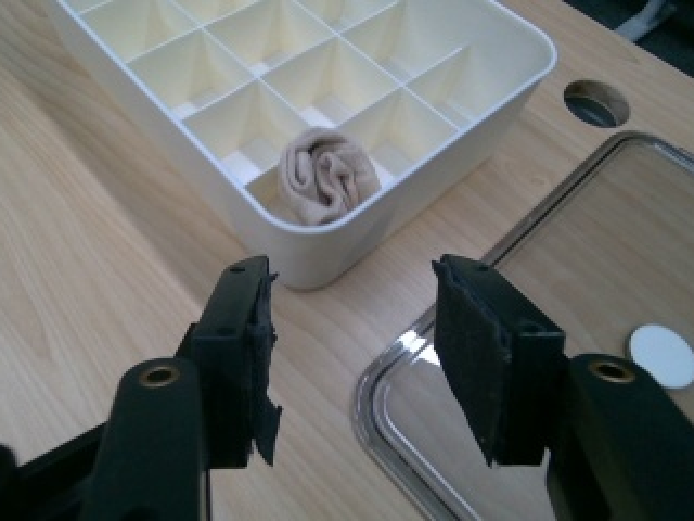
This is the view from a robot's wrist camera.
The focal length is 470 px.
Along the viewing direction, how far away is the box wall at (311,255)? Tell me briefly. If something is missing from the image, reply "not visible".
Approximately 21.7 cm.
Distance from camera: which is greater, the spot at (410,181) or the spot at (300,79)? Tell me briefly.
It would be the spot at (300,79).
